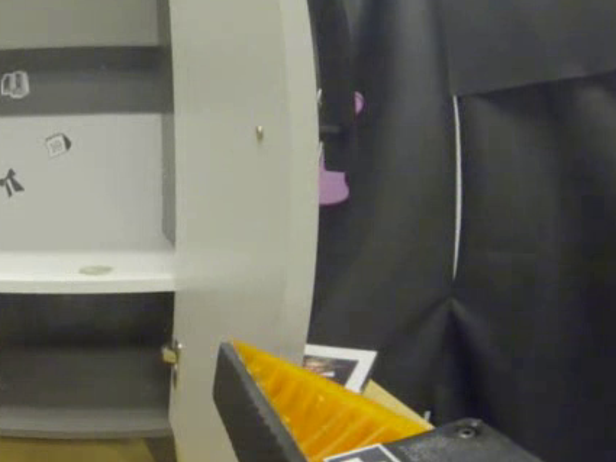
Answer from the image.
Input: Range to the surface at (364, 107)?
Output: It's 41.4 inches away.
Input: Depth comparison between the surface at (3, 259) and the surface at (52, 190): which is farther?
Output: The surface at (52, 190) is farther.
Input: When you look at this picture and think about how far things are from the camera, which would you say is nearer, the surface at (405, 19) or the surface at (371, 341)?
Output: the surface at (405, 19)
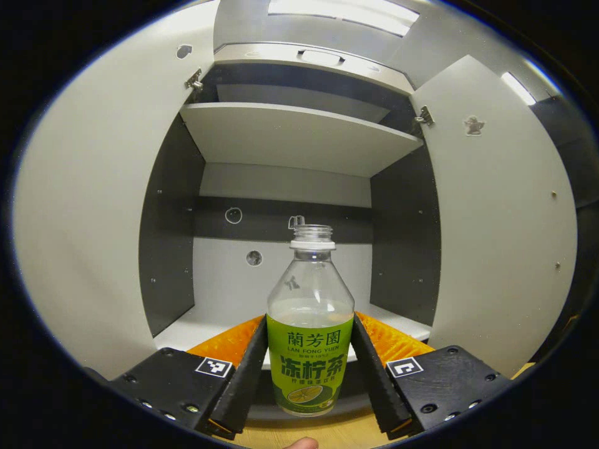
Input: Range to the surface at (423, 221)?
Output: It's 13.1 inches away.
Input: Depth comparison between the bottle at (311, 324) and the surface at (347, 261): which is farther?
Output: The surface at (347, 261) is farther.
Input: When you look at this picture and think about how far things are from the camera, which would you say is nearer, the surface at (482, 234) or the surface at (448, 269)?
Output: the surface at (482, 234)
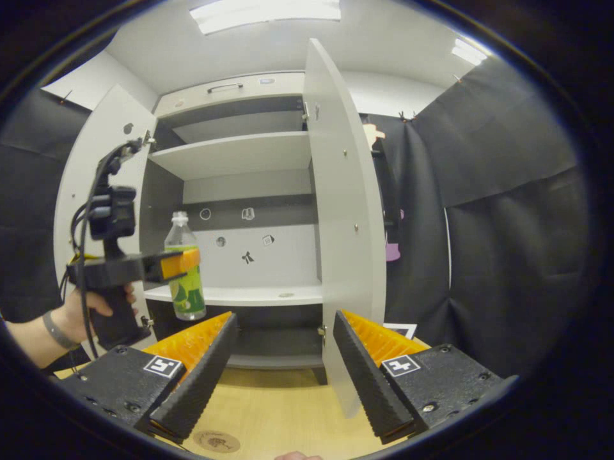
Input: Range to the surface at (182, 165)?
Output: It's 21.1 inches away.
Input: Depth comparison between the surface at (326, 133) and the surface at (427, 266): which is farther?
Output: The surface at (427, 266) is farther.
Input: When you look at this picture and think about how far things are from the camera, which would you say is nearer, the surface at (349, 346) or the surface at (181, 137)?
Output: the surface at (349, 346)
